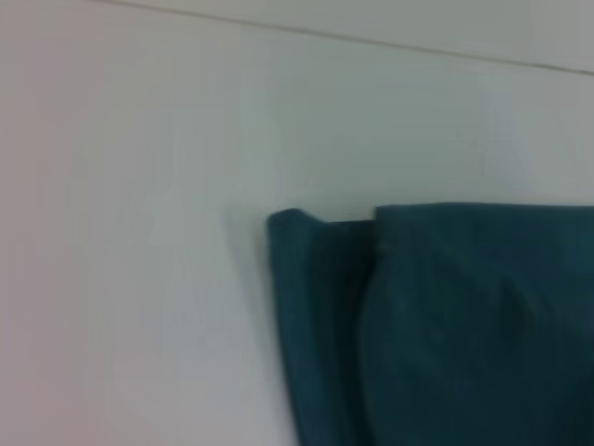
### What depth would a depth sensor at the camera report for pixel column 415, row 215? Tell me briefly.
I'd estimate 26.4 centimeters.

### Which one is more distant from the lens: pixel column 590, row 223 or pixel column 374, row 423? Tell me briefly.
That would be pixel column 590, row 223.

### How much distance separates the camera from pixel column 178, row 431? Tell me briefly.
19.6 centimeters or so.

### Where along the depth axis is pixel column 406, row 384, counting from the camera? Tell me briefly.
Looks like 22.1 centimeters.

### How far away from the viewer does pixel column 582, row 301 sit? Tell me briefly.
About 27.2 centimeters from the camera.

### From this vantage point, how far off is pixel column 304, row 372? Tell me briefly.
Somewhere near 21.2 centimeters.

